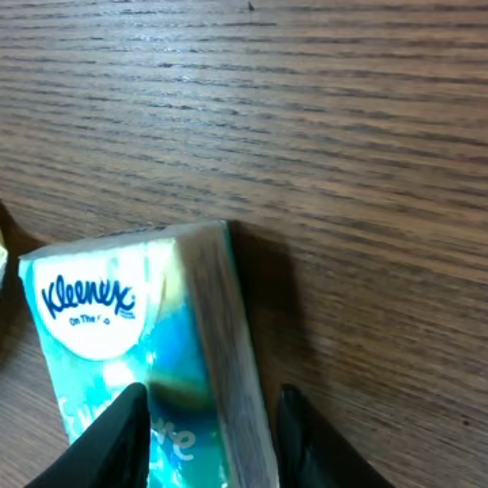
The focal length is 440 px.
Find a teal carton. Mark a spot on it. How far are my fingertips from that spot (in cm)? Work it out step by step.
Where the fingertips would meet: at (211, 404), depth ≈ 9.5 cm
Teal carton: at (133, 296), depth ≈ 9.2 cm
Ahead = object depth - fingertip depth = 9.2 - 9.5 = -0.3 cm
Right of the fingertips ≈ -1.6 cm
Down from the fingertips ≈ -2.4 cm
Straight-line distance = sqrt(ahead^2 + right^2 + down^2) = sqrt((-0.3)^2 + (-1.6)^2 + (-2.4)^2) = 2.9 cm
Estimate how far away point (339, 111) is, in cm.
8.9
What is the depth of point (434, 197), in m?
0.085
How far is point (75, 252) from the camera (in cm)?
10.0
